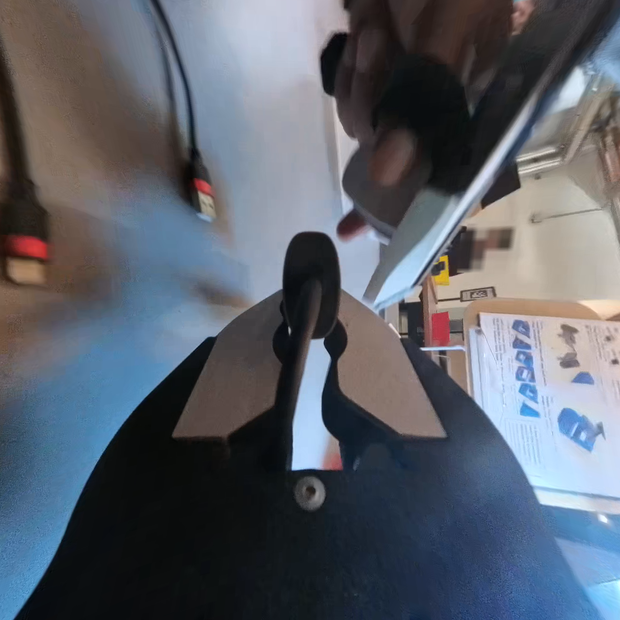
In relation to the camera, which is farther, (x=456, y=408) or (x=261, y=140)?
(x=261, y=140)

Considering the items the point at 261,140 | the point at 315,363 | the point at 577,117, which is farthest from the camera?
the point at 577,117

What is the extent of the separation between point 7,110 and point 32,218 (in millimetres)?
35

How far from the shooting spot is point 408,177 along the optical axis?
0.107 metres

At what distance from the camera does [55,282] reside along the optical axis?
0.302 ft

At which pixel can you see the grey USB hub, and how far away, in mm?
(312, 268), 70 mm

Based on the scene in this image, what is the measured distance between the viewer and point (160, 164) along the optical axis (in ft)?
0.421

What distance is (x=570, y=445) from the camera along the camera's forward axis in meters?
0.421

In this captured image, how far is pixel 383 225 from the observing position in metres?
0.115

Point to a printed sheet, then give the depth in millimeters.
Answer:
(543, 396), 446 millimeters

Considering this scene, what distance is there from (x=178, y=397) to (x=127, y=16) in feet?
0.556

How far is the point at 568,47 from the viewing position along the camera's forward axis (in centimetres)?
7.8

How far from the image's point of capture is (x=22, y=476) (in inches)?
3.24

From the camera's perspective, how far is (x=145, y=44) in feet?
0.407

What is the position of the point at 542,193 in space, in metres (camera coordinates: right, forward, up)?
(3.701, 4.149, 1.857)

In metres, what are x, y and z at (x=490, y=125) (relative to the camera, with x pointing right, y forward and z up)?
(0.058, 0.084, 0.060)

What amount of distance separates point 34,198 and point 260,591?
0.122m

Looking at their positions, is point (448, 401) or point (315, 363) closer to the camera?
point (448, 401)

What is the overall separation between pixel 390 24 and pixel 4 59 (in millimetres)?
143
